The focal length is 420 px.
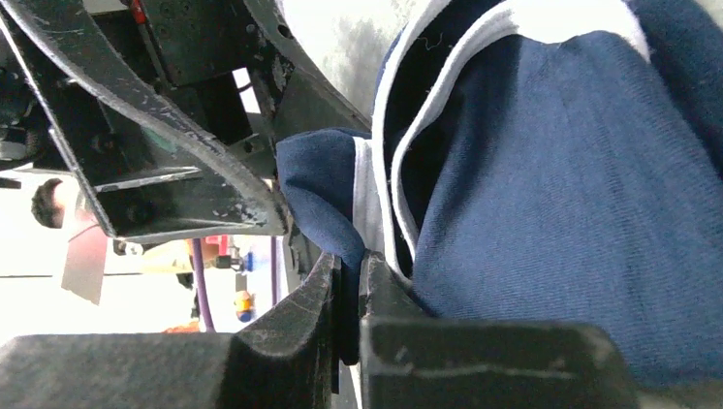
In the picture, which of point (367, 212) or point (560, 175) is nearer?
point (560, 175)

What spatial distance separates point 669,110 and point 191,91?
7.46 inches

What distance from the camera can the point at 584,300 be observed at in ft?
0.247

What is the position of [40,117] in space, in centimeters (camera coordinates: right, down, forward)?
(-17.6, -4.8, 23.5)

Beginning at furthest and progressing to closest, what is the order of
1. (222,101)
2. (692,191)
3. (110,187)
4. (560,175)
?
(222,101) → (110,187) → (560,175) → (692,191)

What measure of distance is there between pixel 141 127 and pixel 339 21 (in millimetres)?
164

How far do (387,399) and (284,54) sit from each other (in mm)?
186

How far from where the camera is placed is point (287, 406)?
0.054 m

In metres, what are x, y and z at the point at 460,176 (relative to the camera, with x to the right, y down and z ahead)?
(0.027, -0.008, 0.115)

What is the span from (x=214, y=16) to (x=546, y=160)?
0.176 metres

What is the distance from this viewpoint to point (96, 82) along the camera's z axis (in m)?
0.140

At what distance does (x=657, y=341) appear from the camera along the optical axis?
63 millimetres

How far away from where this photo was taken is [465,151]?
11.4 centimetres

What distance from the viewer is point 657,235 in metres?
0.064

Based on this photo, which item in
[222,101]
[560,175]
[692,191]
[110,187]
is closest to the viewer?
[692,191]

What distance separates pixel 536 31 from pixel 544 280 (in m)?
0.054

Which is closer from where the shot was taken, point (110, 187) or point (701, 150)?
point (701, 150)

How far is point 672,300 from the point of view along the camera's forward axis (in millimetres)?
61

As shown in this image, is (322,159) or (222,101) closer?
(322,159)

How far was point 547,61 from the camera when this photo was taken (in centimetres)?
8.9

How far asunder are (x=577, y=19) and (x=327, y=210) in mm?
91

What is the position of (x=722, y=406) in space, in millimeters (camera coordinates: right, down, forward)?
(54, 30, 60)

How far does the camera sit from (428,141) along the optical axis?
0.428 feet
